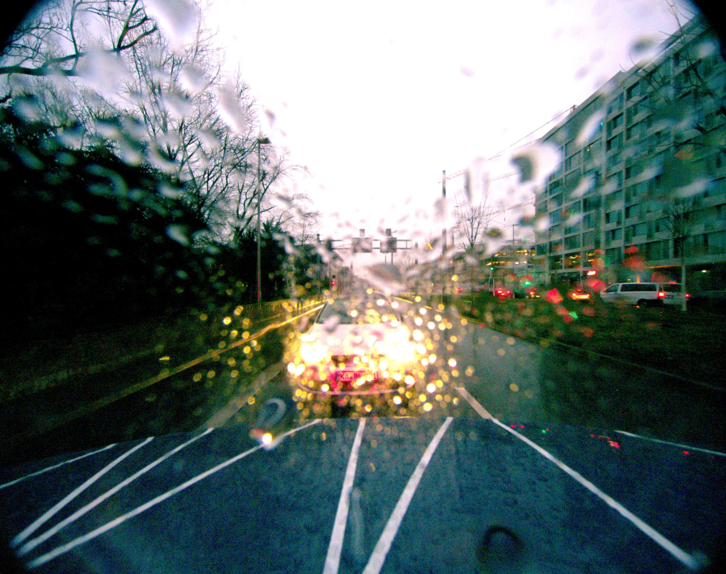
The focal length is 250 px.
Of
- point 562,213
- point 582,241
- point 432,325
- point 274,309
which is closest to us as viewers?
point 432,325

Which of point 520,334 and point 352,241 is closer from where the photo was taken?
point 520,334

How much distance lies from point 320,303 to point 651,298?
24371 mm

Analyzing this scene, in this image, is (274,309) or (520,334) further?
(274,309)

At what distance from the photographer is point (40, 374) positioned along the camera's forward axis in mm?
3626

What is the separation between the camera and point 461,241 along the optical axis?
13.8 m

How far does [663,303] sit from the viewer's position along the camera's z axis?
1639cm

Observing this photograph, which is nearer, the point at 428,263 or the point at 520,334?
the point at 520,334

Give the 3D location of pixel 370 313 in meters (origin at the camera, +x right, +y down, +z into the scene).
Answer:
(0.14, 0.49, 5.30)

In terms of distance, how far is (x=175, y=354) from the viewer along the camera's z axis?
6196mm

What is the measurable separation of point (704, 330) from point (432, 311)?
1041cm

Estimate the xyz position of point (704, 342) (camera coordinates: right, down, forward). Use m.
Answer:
(8.43, 1.30, 6.32)

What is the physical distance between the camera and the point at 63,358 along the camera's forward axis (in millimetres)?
3902

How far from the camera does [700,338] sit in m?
6.88

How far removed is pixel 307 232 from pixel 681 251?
99.4ft

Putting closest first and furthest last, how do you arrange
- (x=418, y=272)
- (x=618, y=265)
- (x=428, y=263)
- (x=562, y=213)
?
(x=428, y=263)
(x=418, y=272)
(x=618, y=265)
(x=562, y=213)

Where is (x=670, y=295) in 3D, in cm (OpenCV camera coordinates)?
(1967, 39, 1636)

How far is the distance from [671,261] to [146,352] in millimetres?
49791

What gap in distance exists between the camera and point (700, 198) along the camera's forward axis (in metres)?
28.7

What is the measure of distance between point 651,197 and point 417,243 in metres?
33.1

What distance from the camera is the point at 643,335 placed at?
7285 millimetres

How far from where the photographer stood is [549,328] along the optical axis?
8532 millimetres

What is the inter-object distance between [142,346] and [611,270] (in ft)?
188
